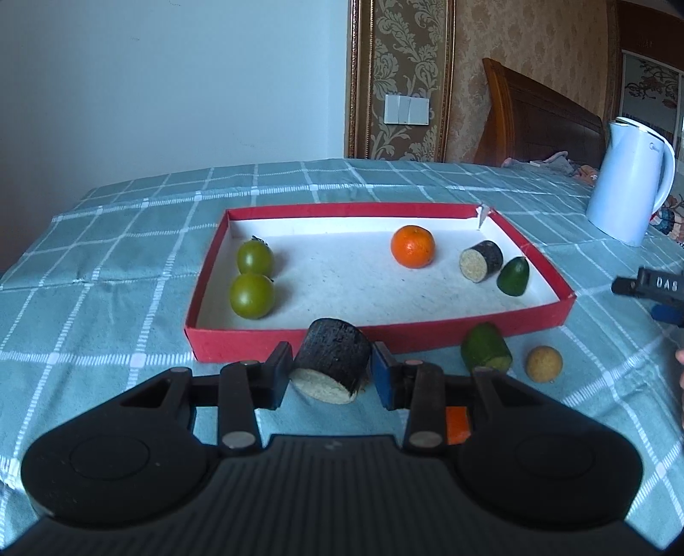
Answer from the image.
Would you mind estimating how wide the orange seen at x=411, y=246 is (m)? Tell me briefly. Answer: About 0.042 meters, judging by the image.
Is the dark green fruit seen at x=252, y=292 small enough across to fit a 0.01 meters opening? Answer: Nope
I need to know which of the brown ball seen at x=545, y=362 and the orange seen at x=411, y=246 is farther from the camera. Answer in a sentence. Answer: That's the orange.
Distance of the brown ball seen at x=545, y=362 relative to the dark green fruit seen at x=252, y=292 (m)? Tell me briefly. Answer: Close to 0.213 meters.
